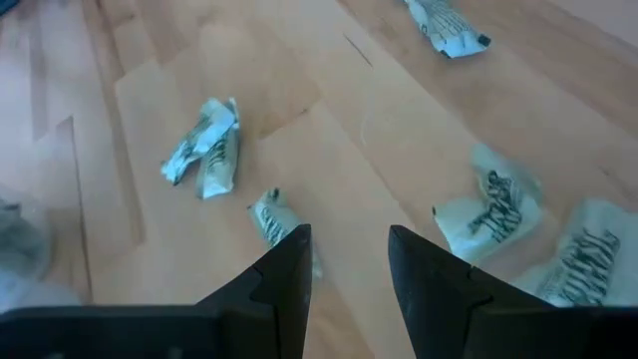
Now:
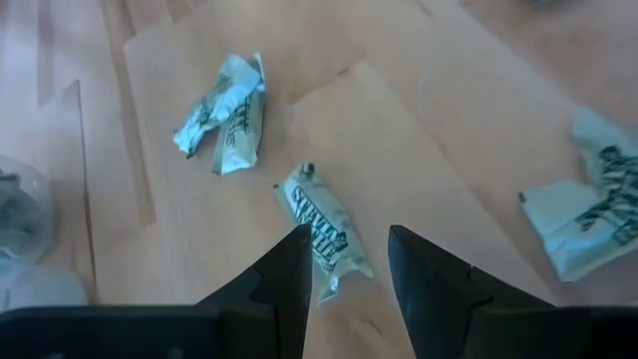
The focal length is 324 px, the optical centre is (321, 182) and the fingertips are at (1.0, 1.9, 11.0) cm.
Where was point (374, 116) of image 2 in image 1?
[328, 148]
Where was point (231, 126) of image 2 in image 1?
[211, 158]
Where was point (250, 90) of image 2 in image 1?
[227, 128]
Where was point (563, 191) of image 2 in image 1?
[461, 205]
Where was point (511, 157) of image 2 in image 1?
[429, 179]
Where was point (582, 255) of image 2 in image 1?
[472, 252]
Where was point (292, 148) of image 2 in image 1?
[262, 175]
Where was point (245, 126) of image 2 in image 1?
[223, 158]
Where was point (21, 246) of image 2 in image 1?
[22, 267]
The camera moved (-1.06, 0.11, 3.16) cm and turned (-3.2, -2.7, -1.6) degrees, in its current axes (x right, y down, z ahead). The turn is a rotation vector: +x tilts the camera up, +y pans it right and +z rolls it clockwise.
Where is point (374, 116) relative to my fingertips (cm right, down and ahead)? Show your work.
Same point in image 1: (328, 148)
Lens distortion: small
Without the rotation = (328, 148) rotated by (3.2, 2.7, 1.6) degrees = (345, 130)
Disparity in x = 345 − 374 = -29 px
Pixels from centre = 345 − 321 = 24 px
Depth = (focal length × move right − pixels from centre × move ahead) ÷ disparity = (324 × (-1.06) − 24 × 3.16) ÷ (-29) = (-343.44 − 75.84) ÷ (-29) = -419.28 ÷ (-29) = 14.5 cm
Right of the camera = (x − centre x) × depth ÷ focal length = (374 − 321) × 14.5 ÷ 324 = 2.4 cm
Down from the camera = (y − centre y) × depth ÷ focal length = (116 − 182) × 14.5 ÷ 324 = -3.0 cm
Offset = (right, down, depth) − fingertips = (2.4, -3.0, 14.5) − (1.0, 1.9, 11.0) = (1.4, -4.9, 3.5) cm
Is that point where the fingertips would close? no
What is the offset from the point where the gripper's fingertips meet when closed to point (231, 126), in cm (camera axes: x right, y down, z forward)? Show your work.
Same point in image 1: (211, 158)
Lens distortion: small
Without the rotation = (211, 158) rotated by (3.2, 2.7, 1.6) degrees = (228, 137)
Disparity in y = 137 − 126 = 11 px
Pixels from centre = 137 − 182 = -45 px
Depth = (focal length × move down − pixels from centre × move ahead) ÷ disparity = (324 × 0.11 − (-45) × 3.16) ÷ 11 = (35.64 − (-142.2)) ÷ 11 = 177.84 ÷ 11 = 16.2 cm
Right of the camera = (x − centre x) × depth ÷ focal length = (231 − 321) × 16.2 ÷ 324 = -4.5 cm
Down from the camera = (y − centre y) × depth ÷ focal length = (126 − 182) × 16.2 ÷ 324 = -2.8 cm
Offset = (right, down, depth) − fingertips = (-4.5, -2.8, 16.2) − (1.0, 1.9, 11.0) = (-5.5, -4.7, 5.2) cm
Is that point where the fingertips would close? no
